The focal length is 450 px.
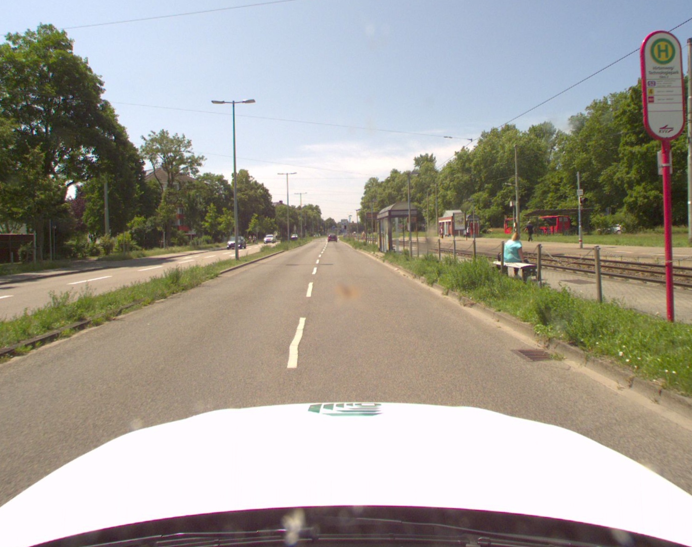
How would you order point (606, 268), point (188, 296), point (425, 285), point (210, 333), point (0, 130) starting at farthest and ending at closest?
point (0, 130) > point (606, 268) > point (425, 285) > point (188, 296) > point (210, 333)

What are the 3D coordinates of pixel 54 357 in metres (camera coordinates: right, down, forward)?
(-3.70, 1.03, 5.74)

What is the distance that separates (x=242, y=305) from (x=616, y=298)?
709 cm

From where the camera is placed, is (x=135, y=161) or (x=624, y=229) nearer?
(x=624, y=229)

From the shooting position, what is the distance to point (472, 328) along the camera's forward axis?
23.6ft

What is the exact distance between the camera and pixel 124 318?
8384mm

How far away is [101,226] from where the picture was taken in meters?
51.8

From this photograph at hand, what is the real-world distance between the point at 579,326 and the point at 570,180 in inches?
3236

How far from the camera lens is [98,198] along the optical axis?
51.7m

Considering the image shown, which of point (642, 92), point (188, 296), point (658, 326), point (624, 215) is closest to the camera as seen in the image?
point (658, 326)

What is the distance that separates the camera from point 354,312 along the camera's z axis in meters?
8.69

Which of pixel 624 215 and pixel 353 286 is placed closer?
pixel 353 286

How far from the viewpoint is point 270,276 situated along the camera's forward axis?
15.9 meters

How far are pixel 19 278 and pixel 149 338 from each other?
1630cm

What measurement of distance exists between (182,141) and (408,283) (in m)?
52.4

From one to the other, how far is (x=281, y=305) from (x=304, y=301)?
66 cm

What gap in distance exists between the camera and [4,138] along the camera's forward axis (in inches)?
919

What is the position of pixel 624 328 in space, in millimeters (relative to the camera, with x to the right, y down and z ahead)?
(3317, 634, 5512)

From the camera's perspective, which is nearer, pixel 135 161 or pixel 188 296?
pixel 188 296

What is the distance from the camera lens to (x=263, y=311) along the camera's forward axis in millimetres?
9049

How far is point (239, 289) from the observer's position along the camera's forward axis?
1238cm

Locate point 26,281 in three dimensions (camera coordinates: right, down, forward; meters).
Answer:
(-13.10, 0.30, 18.29)

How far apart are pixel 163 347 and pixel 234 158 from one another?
19.2 m
